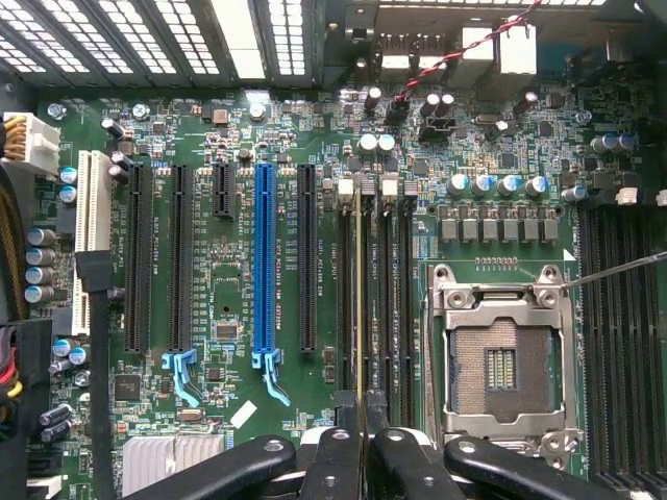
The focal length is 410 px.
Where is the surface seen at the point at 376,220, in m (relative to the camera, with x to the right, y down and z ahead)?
(0.022, -0.017, 0.205)

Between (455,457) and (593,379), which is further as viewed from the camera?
(593,379)

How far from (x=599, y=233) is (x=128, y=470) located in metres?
0.258

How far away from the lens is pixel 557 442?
7.81 inches

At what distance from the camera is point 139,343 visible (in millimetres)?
193

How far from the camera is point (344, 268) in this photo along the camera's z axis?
0.205 metres

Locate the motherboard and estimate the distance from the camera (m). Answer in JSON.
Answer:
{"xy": [210, 146], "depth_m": 0.208}

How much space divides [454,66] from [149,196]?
161 millimetres

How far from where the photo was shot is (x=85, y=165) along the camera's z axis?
190mm

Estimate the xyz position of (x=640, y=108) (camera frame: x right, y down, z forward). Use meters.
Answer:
(0.166, -0.079, 0.219)

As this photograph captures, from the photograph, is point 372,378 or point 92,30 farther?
point 372,378

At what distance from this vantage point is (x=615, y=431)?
202 mm

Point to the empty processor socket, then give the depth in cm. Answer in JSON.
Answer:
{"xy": [503, 368], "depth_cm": 20.3}

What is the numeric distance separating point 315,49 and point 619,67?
0.493 ft

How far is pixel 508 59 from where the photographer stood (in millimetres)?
186

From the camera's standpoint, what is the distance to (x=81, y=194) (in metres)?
0.189

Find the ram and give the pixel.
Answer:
(360,313)

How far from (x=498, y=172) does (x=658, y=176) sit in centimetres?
8.7

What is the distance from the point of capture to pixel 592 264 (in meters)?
0.209

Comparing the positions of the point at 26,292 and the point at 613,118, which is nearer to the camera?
the point at 26,292
